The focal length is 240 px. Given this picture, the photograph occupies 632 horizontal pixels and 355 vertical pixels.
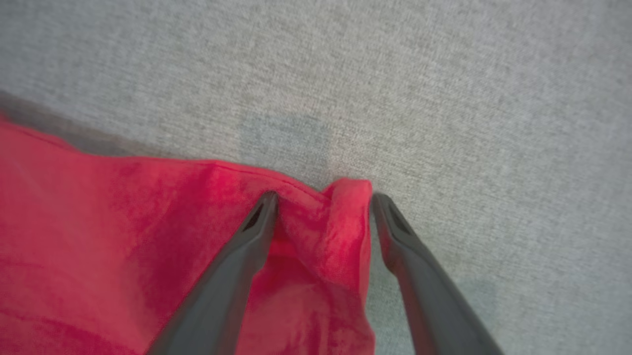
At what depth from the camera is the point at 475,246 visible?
0.358ft

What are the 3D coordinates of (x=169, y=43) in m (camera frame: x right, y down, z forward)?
(-0.054, -0.050, 0.088)

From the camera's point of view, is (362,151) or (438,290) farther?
(362,151)

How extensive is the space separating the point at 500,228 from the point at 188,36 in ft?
0.50

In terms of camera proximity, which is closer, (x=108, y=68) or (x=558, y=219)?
(x=108, y=68)

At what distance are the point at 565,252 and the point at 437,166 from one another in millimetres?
84

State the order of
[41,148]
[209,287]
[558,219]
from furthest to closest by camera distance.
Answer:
1. [558,219]
2. [41,148]
3. [209,287]

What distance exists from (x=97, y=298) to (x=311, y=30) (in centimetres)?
13.7

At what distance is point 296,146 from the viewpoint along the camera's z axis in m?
0.10

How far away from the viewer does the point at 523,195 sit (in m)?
0.11

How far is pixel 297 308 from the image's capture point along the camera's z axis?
0.10 meters

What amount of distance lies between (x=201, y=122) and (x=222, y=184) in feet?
0.08

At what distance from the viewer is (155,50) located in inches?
3.48

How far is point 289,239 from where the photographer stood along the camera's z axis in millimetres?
97

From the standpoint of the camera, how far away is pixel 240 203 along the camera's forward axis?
0.313ft

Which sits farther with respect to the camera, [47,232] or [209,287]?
[47,232]

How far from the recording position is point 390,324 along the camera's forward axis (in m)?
0.11

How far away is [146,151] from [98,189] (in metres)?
0.02

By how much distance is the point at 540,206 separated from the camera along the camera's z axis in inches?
4.30

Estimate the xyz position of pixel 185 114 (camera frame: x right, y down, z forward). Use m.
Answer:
(-0.049, -0.024, 0.092)

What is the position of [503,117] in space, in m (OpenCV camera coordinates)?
(0.082, -0.026, 0.102)

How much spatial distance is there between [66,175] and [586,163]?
8.75 inches

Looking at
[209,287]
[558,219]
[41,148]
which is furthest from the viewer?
[558,219]
